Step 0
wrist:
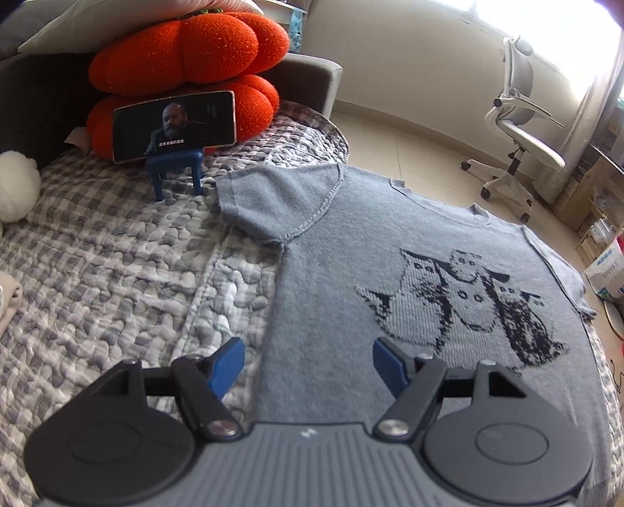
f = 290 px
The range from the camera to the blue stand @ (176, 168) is 12.5 inches.
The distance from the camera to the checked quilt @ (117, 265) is 10.5 inches.
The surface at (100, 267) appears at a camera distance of 10.3 inches.
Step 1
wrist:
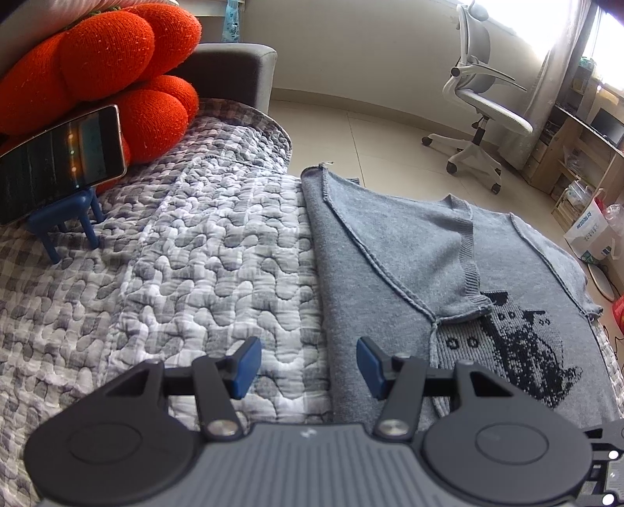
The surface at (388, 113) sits 72.2 inches from the camera.
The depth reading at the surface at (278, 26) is 54.6 inches.
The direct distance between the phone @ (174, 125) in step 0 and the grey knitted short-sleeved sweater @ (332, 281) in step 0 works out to 10.9 inches.
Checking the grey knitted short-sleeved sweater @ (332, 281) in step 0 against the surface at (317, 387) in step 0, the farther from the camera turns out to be the grey knitted short-sleeved sweater @ (332, 281) in step 0.
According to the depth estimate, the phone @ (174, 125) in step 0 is 12.1 inches from the camera.
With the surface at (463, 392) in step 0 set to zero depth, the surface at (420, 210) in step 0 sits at 12.3 inches.
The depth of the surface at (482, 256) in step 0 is 13.8 inches.
